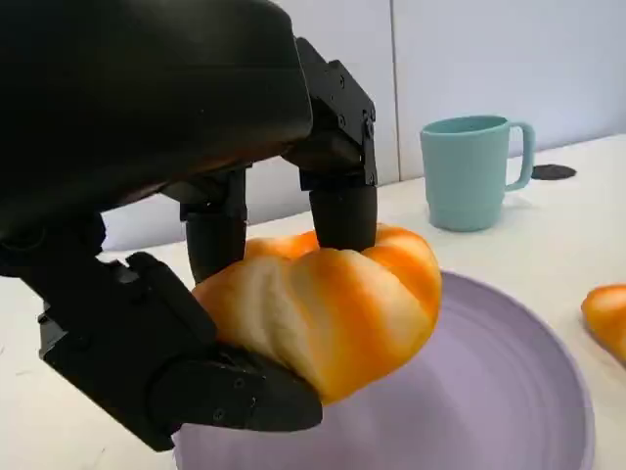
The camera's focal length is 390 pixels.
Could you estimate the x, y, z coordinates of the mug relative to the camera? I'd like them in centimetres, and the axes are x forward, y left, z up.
(32.6, -12.4, 7.4)
